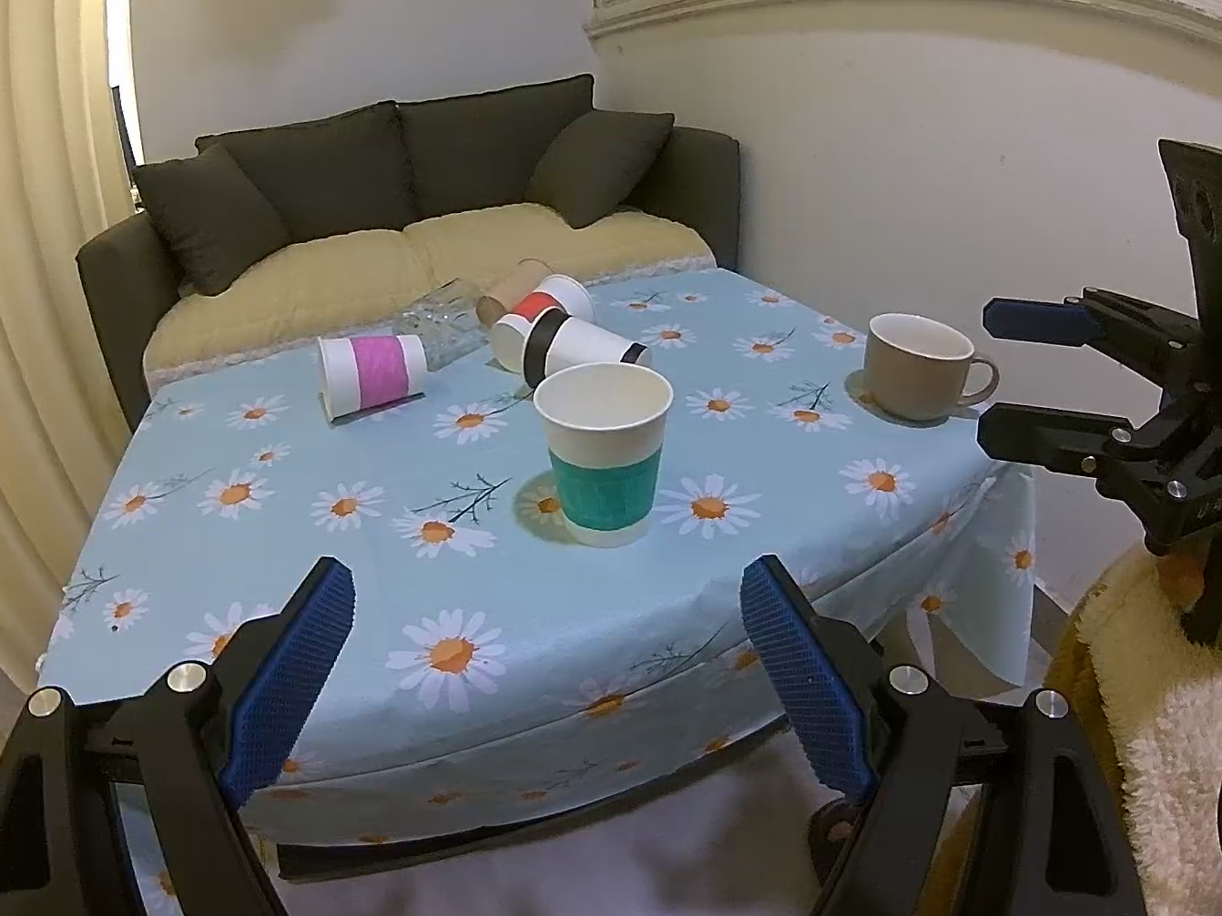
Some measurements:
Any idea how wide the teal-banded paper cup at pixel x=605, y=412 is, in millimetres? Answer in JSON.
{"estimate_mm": 61}
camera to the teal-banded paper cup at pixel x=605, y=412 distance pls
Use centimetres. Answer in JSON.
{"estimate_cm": 31.7}
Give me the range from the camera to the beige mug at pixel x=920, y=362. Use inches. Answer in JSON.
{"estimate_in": 14.7}
